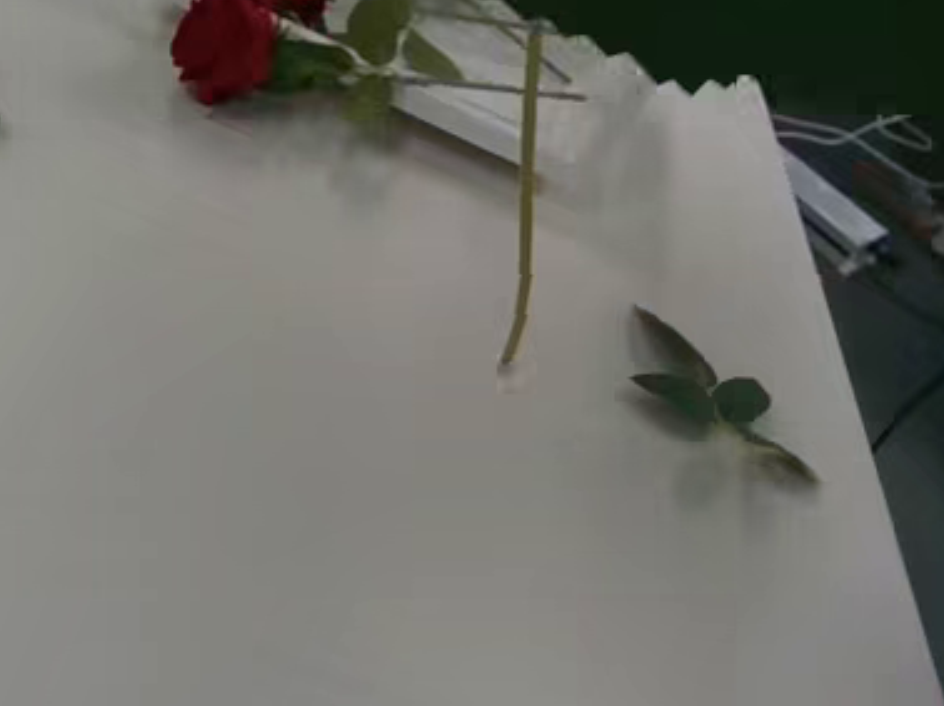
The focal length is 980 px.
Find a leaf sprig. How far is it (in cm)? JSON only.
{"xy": [688, 382], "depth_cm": 58.3}
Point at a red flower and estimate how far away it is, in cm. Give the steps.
Position in the image: (221, 43)
Endpoints: (173, 42), (275, 42)
Size in pixels = 275 - 173 = 102 px
Physical size ≈ 6.6 cm
Depth = focal length * physical size / size in pixels = 980 * 6.6 / 102 = 63.4 cm
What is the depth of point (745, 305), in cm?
69.5
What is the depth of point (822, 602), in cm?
50.7
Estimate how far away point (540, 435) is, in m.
0.526
